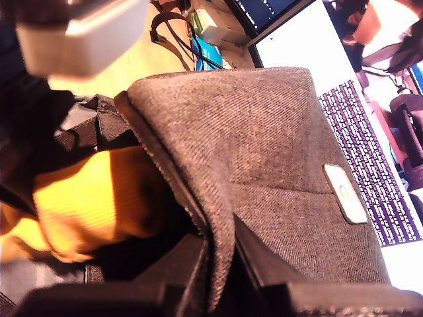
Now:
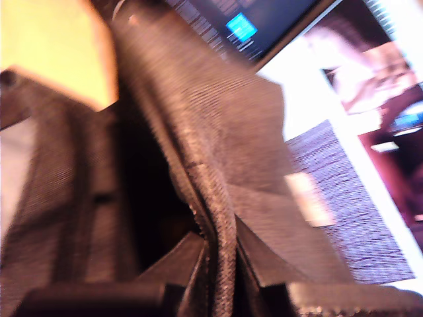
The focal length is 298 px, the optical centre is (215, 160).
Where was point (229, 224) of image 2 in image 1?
moved
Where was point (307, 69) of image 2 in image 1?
[334, 39]
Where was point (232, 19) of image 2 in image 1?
out of view
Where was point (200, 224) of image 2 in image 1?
on the gripper
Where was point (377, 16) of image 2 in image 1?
out of view
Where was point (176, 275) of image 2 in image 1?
on the gripper
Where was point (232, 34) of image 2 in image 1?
out of view
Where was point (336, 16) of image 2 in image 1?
out of view
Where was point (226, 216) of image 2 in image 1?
moved
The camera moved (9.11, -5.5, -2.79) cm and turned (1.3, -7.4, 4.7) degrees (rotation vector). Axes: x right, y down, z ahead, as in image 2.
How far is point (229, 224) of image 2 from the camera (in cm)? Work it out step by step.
Match in image 1: it moved, so can't triangulate
Depth ≈ 10.0 cm
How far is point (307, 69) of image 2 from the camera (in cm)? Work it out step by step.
Match in image 1: (334, 39)
Lens distortion: small
With the camera's turn undone = (334, 39) rotated by (-1.3, 7.4, -4.7) degrees = (369, 28)
Parallax in x = 369 − 307 = 62 px
Pixels from centre = 369 − 215 = 154 px
Depth = (focal length × move right − pixels from centre × move ahead) / parallax = (298 × 9.11 − 154 × (-2.79)) / 62 = (2714.78 − (-429.66)) / 62 = 3144.44 / 62 = 50.7 cm
